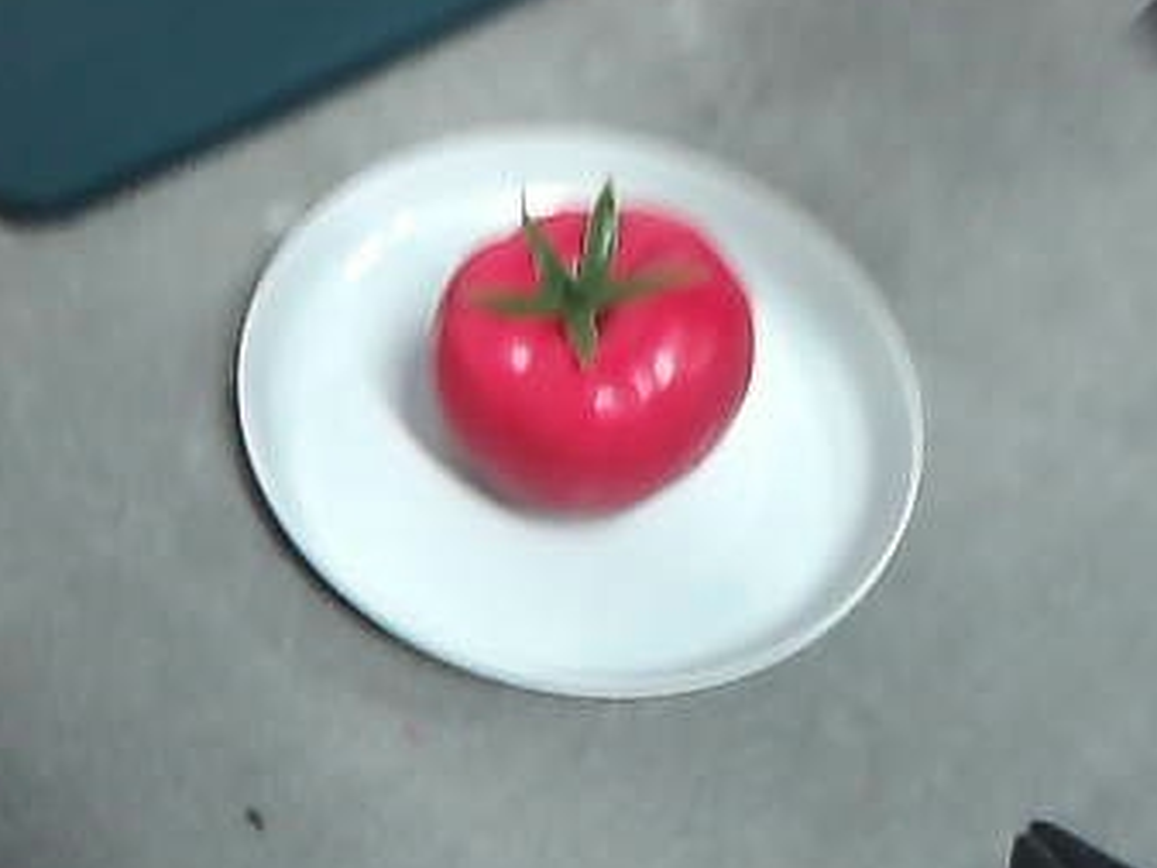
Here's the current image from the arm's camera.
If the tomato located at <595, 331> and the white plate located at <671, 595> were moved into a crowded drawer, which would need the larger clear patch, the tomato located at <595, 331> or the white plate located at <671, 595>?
the white plate

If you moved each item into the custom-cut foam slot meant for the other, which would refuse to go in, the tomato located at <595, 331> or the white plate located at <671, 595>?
the white plate

